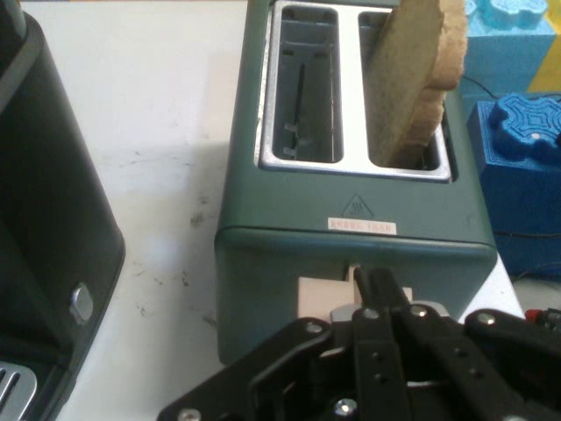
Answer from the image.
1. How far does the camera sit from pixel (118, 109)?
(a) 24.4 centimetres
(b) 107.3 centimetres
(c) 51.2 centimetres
c
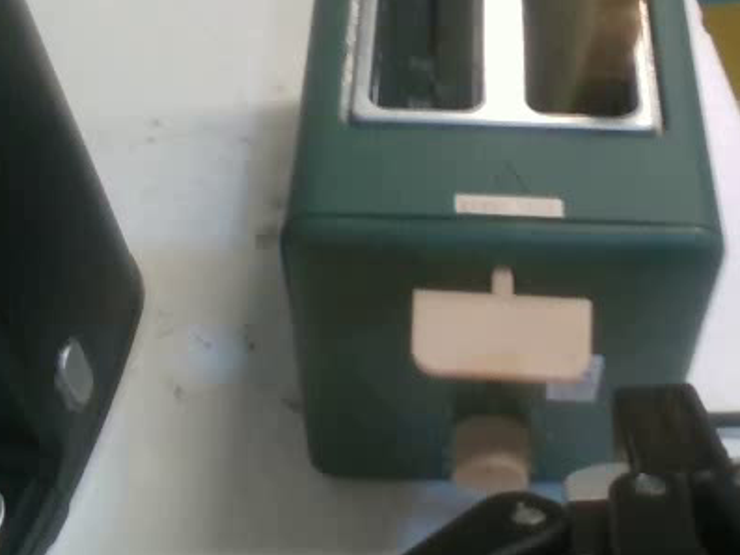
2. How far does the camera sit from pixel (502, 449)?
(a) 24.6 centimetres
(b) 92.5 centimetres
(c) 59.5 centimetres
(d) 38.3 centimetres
d
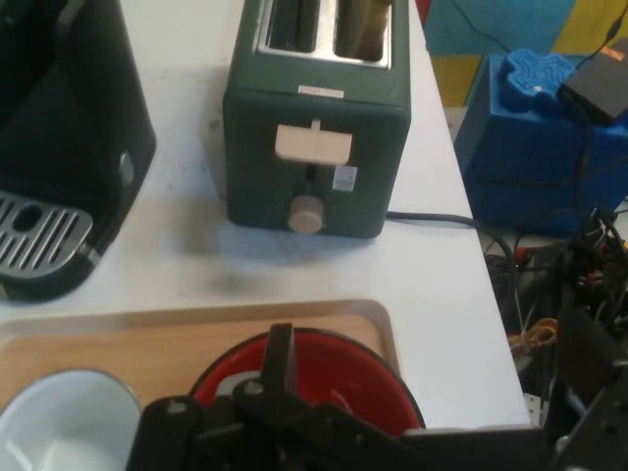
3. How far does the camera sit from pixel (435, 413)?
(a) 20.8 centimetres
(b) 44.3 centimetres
b
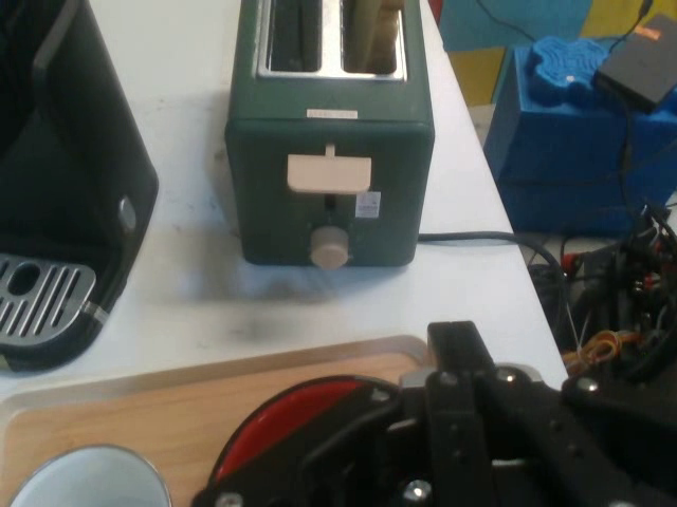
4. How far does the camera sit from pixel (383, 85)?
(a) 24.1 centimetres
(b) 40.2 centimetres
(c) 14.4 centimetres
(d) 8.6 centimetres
b
